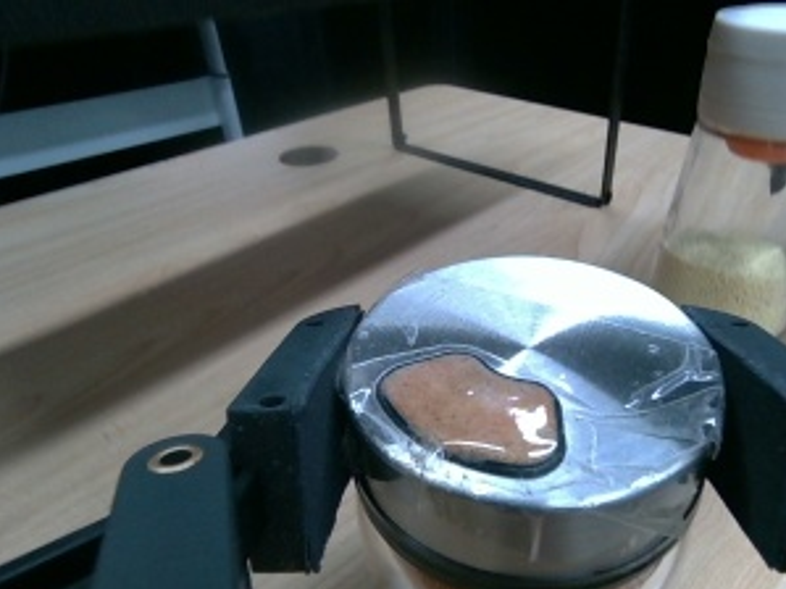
Confirm or deny: the shiny metal lid is wider than 2 cm. Format: JSON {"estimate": true}
